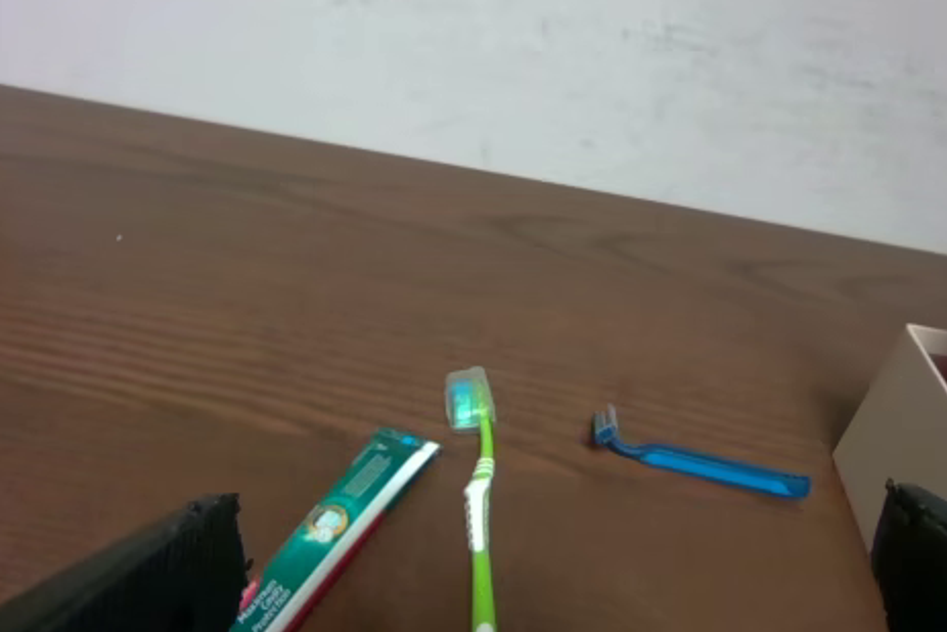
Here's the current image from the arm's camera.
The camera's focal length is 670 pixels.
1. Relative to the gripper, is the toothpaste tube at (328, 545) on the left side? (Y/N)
Y
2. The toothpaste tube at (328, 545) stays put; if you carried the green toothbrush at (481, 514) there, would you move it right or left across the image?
Left
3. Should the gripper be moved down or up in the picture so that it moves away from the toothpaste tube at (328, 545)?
Up
